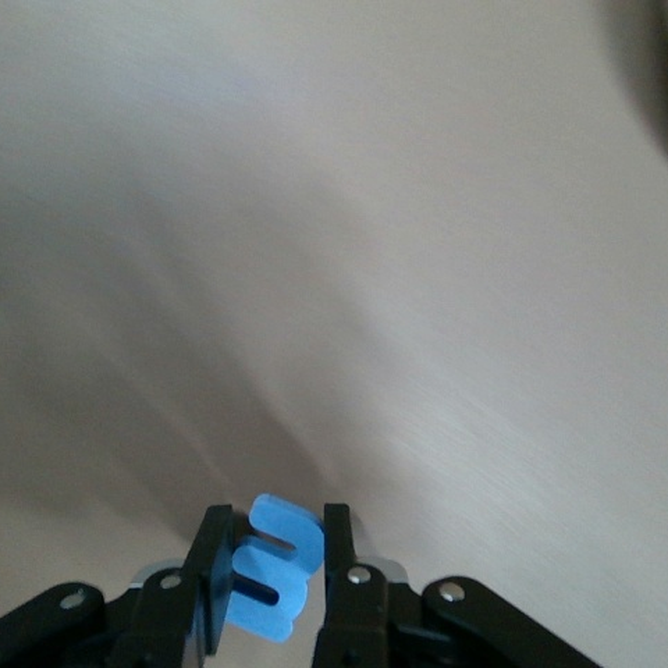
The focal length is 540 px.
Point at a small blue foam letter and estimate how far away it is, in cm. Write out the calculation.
Pixel: (274, 579)
Edges: (246, 631), (298, 507)
Size in the image = sqrt((298 - 246)^2 + (631 - 507)^2) = 134 px
Real size ≈ 3.9 cm
Distance from the camera = focal length * real size / size in the image = 540 * 3.9 / 134 = 15.7 cm
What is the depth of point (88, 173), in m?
0.161
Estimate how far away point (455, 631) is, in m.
0.100
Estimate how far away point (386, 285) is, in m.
0.164
